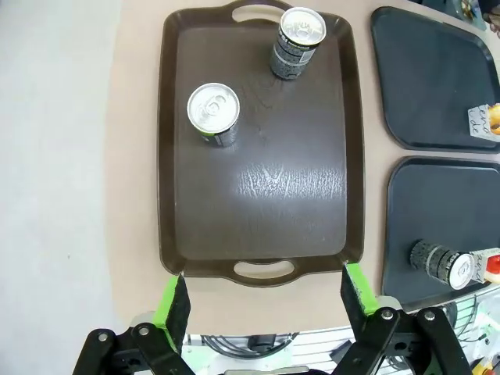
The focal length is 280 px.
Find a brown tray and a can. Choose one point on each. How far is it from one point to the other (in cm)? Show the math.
Brown tray: pixel (275, 197), depth ≈ 39.5 cm
Can: pixel (212, 103), depth ≈ 26.5 cm
Difference across the image ≈ 11.5 cm
Depth difference = 39.5 - 26.5 = 13.0 cm
Distance = sqrt(difference across the image^2 + depth difference^2) = sqrt(11.5^2 + 13.0^2) = 17.4 cm
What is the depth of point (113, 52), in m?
0.360
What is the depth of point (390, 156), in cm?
40.8
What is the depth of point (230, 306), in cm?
40.6
